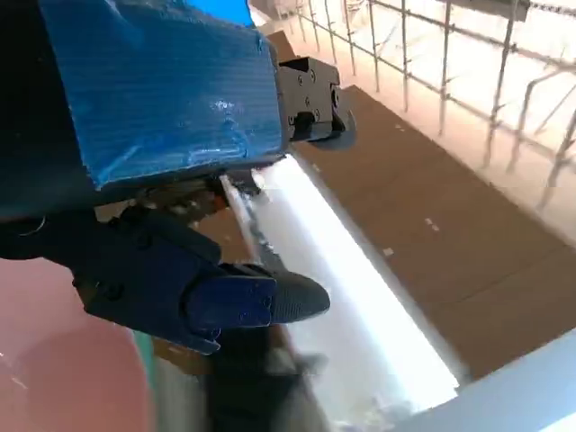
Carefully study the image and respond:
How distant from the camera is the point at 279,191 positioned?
9.267ft

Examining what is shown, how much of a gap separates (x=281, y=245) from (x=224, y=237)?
1.293 ft

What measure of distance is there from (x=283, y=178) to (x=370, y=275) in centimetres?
119.2

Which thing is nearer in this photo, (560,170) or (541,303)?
(541,303)

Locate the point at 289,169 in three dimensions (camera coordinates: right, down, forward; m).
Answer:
(0.021, -0.406, 2.954)

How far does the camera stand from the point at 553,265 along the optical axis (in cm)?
173.6

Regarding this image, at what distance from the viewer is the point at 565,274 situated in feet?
5.57

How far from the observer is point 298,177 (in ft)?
9.34

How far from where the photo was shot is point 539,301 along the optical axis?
1649 mm

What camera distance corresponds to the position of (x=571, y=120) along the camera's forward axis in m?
2.31

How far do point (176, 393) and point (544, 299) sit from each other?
1.68 metres

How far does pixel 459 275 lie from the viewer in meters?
1.84

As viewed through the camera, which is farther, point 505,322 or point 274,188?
point 274,188

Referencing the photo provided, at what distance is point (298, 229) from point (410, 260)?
32.33 inches

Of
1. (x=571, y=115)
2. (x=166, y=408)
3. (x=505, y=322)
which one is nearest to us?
(x=166, y=408)

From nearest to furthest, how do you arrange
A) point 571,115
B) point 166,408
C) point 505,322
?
point 166,408 → point 505,322 → point 571,115

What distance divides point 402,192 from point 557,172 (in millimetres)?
1135

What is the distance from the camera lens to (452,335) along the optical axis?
65.76 inches

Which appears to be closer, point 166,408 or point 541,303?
point 166,408

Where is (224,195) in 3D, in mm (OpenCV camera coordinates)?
(-486, -176, 2761)

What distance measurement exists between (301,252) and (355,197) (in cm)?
51.6

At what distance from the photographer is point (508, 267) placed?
1793 mm

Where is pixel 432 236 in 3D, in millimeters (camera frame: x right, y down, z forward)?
(839, 104, 2028)
